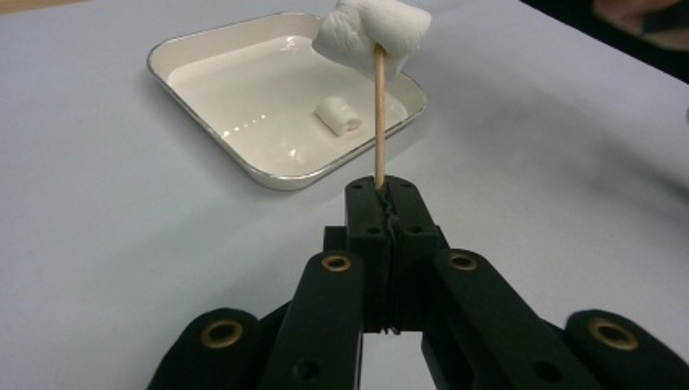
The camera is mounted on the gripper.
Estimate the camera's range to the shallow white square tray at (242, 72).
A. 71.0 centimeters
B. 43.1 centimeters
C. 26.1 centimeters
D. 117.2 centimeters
C

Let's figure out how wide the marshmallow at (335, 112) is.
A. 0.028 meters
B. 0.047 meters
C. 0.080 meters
A

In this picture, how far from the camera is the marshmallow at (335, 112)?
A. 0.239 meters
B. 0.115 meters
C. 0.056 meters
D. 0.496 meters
A

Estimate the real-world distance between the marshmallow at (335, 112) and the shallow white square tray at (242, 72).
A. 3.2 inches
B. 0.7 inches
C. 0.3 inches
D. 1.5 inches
A

